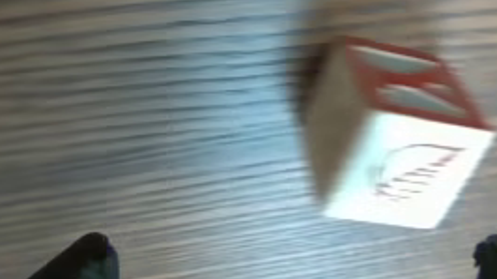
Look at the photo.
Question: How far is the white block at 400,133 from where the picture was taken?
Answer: I'd estimate 4.9 in.

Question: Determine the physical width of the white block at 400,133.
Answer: About 1.7 in across.

